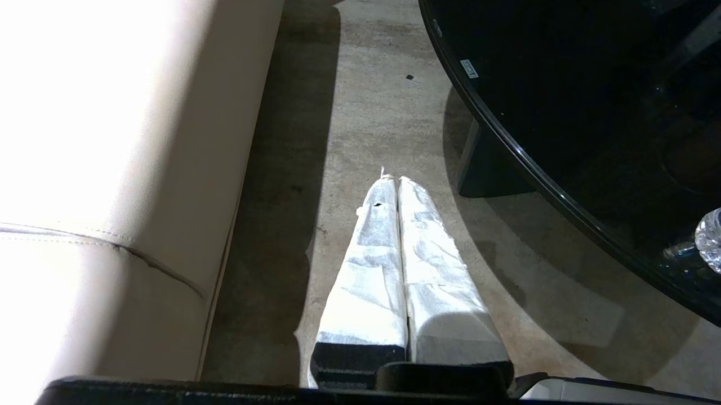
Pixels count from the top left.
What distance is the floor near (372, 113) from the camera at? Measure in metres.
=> 0.881
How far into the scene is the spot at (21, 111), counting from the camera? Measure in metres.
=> 0.322
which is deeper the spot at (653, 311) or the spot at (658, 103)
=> spot at (653, 311)
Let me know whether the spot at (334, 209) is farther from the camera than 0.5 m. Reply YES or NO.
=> YES
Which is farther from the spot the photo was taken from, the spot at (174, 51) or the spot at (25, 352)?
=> spot at (174, 51)
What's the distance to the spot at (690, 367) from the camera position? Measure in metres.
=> 0.670
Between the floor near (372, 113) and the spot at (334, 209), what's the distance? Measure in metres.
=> 0.271
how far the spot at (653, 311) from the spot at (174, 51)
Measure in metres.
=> 0.915
